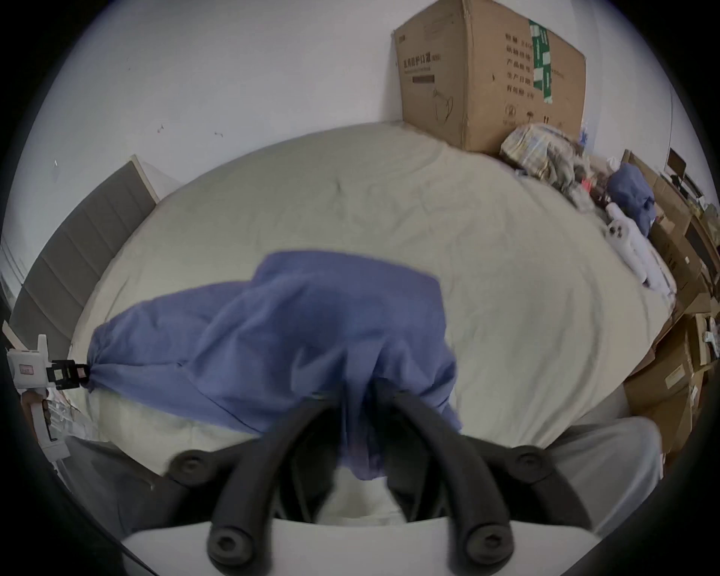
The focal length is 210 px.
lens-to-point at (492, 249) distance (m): 0.23
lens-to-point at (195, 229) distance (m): 0.38
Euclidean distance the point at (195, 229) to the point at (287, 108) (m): 0.80
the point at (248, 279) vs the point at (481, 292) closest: point at (481, 292)
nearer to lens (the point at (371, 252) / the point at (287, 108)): point at (371, 252)
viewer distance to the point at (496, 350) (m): 0.16
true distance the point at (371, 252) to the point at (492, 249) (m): 0.15
